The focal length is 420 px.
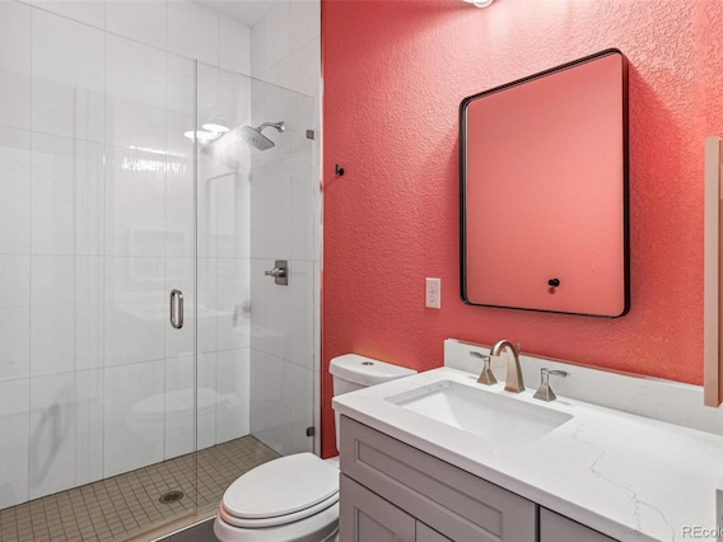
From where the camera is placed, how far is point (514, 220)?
1318 mm

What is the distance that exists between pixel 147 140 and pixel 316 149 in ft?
2.68

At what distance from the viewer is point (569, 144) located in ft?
3.89

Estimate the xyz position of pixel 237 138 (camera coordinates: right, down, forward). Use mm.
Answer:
(-612, -656, 2071)

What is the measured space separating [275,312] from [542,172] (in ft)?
4.74

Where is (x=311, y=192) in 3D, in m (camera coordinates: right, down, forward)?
(-0.26, -0.41, 2.19)

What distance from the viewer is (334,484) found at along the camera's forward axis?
4.70 ft

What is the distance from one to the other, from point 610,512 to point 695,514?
12 centimetres

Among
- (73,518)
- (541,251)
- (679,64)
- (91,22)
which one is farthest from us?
(91,22)

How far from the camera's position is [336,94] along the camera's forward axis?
6.76ft

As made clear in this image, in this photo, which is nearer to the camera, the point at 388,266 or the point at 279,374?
the point at 388,266

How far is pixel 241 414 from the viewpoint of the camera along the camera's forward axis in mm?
2158

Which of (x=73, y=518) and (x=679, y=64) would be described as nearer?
(x=679, y=64)

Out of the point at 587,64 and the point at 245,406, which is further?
the point at 245,406

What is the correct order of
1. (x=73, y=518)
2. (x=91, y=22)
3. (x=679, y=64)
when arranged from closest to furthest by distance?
(x=679, y=64) → (x=73, y=518) → (x=91, y=22)

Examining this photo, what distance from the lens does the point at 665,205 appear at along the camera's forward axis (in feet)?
3.42

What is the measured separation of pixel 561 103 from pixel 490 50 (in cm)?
35

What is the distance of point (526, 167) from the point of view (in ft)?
4.22

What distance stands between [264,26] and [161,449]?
2396mm

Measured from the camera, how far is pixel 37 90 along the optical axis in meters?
1.78

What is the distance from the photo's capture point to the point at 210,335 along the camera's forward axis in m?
2.07

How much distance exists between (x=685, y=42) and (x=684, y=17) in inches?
2.4

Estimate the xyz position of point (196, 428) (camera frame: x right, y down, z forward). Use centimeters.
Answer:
(-80, 76, 204)
